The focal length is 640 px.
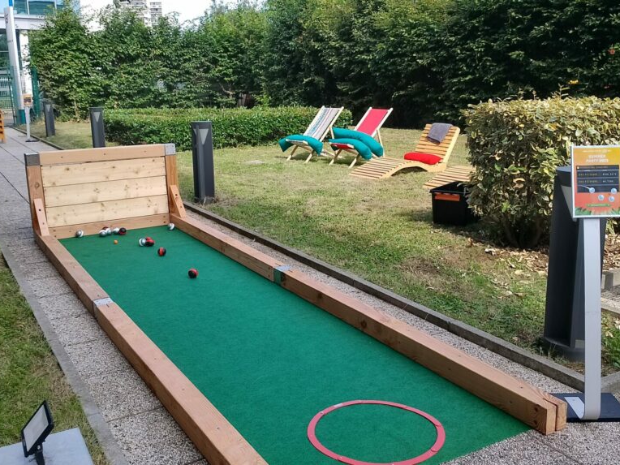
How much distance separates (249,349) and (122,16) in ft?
79.5

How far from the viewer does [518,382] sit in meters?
3.38

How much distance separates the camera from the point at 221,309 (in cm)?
484

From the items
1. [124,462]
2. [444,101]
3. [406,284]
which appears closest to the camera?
[124,462]

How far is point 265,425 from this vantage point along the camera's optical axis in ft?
10.6

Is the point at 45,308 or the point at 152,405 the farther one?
the point at 45,308

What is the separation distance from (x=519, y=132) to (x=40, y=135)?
1653 cm

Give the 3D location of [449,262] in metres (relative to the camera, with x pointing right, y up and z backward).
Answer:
(1.27, -0.27, -5.88)

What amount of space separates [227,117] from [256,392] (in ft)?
40.6

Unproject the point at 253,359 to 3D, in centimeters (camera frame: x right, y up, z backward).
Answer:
(-35, -79, -399)

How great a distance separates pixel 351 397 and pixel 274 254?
3.04 meters

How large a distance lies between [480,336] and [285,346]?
1.29 m

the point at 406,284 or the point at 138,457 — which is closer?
the point at 138,457

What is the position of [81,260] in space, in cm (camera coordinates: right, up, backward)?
(-221, -27, -619)

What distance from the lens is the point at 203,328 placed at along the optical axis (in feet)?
14.7

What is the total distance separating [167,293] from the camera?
522 cm

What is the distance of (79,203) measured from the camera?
23.0 feet

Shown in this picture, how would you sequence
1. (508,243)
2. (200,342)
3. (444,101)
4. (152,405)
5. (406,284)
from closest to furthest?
1. (152,405)
2. (200,342)
3. (406,284)
4. (508,243)
5. (444,101)

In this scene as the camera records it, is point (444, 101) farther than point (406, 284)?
Yes

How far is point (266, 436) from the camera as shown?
3135mm

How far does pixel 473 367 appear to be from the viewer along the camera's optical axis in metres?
3.52

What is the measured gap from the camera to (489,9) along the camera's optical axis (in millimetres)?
16664

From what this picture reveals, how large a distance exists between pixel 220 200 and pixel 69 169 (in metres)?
2.63
